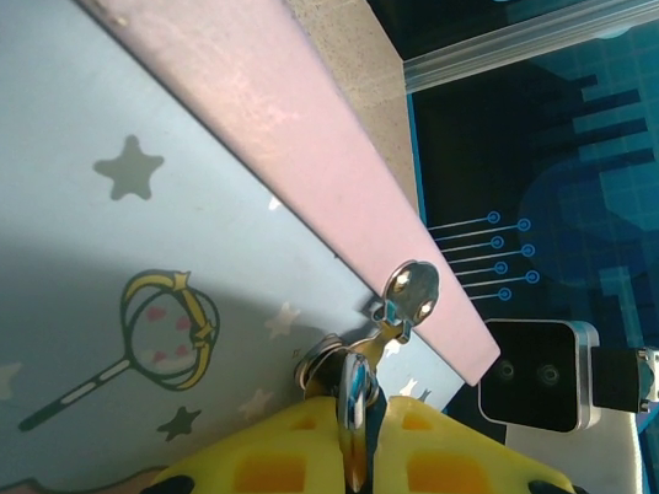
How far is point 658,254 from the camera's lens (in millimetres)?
565

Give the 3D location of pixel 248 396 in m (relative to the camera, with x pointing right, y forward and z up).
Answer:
(-0.015, 0.087, -0.027)

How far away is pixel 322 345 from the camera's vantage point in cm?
9.6

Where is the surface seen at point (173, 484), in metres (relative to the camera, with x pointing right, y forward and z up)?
(-0.020, 0.062, -0.031)

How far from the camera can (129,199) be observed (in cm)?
6.3

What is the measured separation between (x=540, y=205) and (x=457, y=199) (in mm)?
116

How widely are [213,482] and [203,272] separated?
29mm

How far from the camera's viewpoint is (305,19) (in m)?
0.418

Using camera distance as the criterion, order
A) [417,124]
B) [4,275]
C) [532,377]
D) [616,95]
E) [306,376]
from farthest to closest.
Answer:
[417,124], [616,95], [532,377], [306,376], [4,275]

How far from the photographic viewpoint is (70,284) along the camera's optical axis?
62 mm

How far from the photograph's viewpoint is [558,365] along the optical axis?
0.583 ft

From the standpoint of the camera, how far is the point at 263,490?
70mm

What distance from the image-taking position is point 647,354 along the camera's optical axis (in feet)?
0.562

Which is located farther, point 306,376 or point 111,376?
point 306,376

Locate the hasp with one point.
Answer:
[410,290]

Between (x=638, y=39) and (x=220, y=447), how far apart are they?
0.770 m

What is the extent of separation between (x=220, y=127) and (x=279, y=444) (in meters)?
0.047

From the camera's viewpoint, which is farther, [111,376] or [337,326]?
[337,326]
